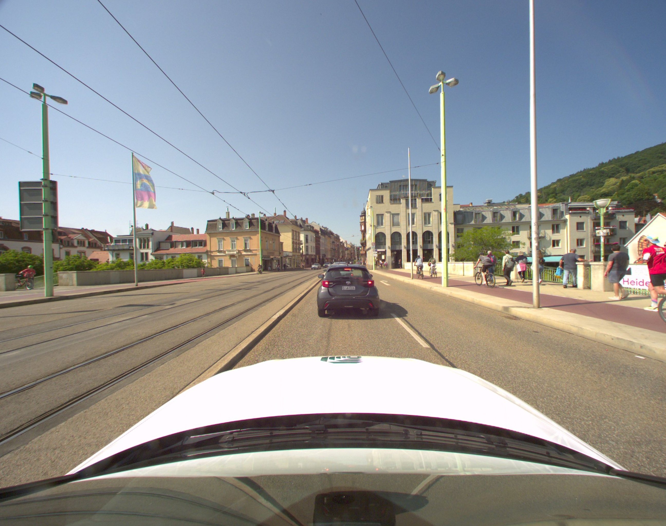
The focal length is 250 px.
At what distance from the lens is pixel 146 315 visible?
301 inches

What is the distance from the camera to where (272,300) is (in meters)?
9.78

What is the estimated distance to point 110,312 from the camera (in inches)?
320

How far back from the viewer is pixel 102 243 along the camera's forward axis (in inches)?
3127

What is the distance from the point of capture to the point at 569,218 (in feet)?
138

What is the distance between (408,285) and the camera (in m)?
15.7

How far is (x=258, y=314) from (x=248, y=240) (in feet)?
147

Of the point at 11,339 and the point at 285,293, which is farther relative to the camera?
the point at 285,293

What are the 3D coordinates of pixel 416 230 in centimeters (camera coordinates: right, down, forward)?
(1425, -552, 4523)

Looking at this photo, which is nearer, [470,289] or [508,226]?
[470,289]

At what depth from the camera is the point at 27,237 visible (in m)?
60.0

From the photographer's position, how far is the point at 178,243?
5159 centimetres

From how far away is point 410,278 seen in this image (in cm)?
1978

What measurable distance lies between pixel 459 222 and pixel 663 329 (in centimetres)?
4520

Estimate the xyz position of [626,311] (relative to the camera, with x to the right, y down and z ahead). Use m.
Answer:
(7.05, 1.19, 6.08)

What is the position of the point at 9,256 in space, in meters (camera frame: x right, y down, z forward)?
(-63.47, -0.93, 48.19)

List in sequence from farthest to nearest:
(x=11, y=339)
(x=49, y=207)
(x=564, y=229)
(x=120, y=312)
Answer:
(x=564, y=229), (x=49, y=207), (x=120, y=312), (x=11, y=339)

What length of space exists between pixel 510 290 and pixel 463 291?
6.07ft

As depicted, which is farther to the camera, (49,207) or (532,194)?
(49,207)

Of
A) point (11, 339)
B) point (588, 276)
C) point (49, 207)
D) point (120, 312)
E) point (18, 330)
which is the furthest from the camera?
point (49, 207)

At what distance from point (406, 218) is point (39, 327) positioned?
1765 inches

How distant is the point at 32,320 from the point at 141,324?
15.6 feet

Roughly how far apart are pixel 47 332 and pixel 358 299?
729 centimetres
